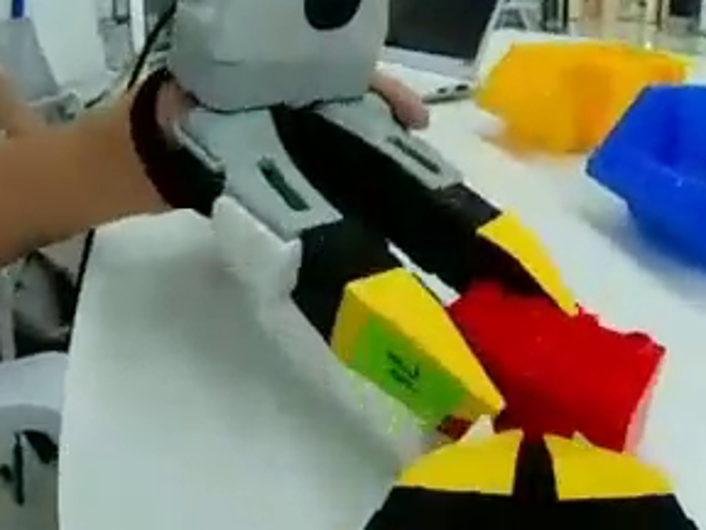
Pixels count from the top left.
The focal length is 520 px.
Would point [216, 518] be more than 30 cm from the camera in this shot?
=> nope
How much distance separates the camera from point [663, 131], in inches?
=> ~10.2 in
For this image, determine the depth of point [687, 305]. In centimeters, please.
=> ~19.3 cm
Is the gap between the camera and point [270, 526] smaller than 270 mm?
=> yep
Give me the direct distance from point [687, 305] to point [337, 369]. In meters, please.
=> ~0.153 m
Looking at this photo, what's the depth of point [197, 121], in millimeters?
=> ~162 mm
